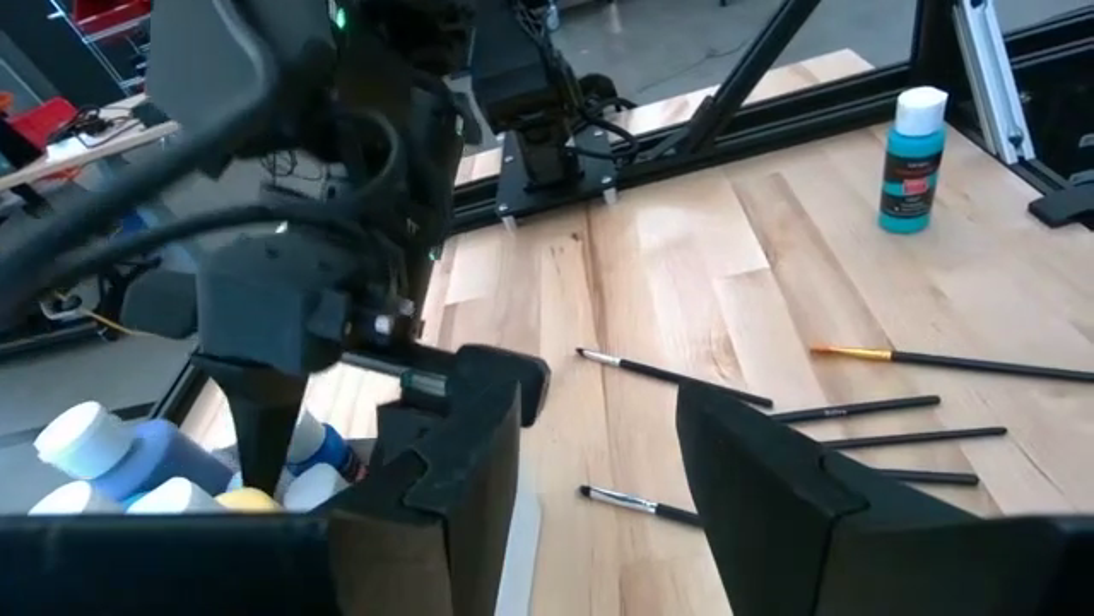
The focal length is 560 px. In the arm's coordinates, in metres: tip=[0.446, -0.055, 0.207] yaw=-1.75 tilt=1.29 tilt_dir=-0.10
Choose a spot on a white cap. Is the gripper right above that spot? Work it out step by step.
White cap: at (86, 442)
Where the gripper would land: below the picture
Gap right in the picture: about -0.187 m
Gap up in the picture: about 0.050 m
Picture right, in the arm's axes = (cos(yaw), sin(yaw)) = (cos(-1.75), sin(-1.75)) = (-0.178, -0.984)
Picture up, in the arm's axes = (-sin(yaw), cos(yaw)) = (0.984, -0.178)
Move = gap right * picture right + gap up * picture up = -0.187 * (-0.178, -0.984) + 0.050 * (0.984, -0.178) = (0.082, 0.175) m
Goal = tip + move = (0.446, -0.055) + (0.082, 0.175) = (0.528, 0.120) m
Distance to move = sqrt(0.082^2 + 0.175^2) = 0.193 m
Lined up (within 0.02 m)? 0.193 >= 0.02, so no
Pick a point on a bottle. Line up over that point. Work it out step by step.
Bottle: at (917, 134)
Where the gripper would land: below the picture
Gap right in the picture: about 0.210 m
Gap up in the picture: about 0.281 m
Picture right, in the arm's axes = (cos(yaw), sin(yaw)) = (cos(-1.75), sin(-1.75)) = (-0.178, -0.984)
Picture up, in the arm's axes = (-sin(yaw), cos(yaw)) = (0.984, -0.178)
Move = gap right * picture right + gap up * picture up = 0.210 * (-0.178, -0.984) + 0.281 * (0.984, -0.178) = (0.239, -0.257) m
Goal = tip + move = (0.446, -0.055) + (0.239, -0.257) = (0.685, -0.312) m
Distance to move = sqrt(0.239^2 + (-0.257)^2) = 0.351 m
Already lined up (within 0.02 m)? 0.351 >= 0.02, so no
